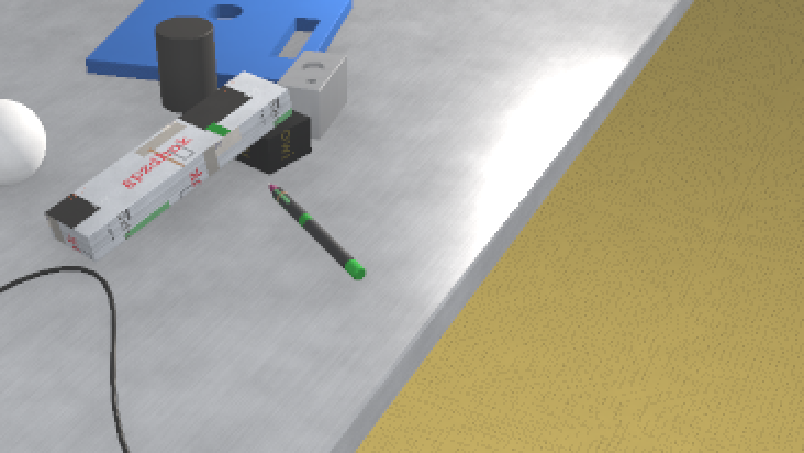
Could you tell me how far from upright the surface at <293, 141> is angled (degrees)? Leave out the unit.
1
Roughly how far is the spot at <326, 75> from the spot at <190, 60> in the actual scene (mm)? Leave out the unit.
117
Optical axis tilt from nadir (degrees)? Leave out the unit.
57
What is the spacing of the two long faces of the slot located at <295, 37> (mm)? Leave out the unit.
26
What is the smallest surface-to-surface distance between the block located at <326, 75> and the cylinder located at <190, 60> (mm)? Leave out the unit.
69
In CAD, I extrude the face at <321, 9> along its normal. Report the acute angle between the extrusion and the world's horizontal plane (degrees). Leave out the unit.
88
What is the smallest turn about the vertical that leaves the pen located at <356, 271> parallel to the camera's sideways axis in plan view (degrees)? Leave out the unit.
58
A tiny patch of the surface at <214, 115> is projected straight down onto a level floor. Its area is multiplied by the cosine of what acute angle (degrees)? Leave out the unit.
11
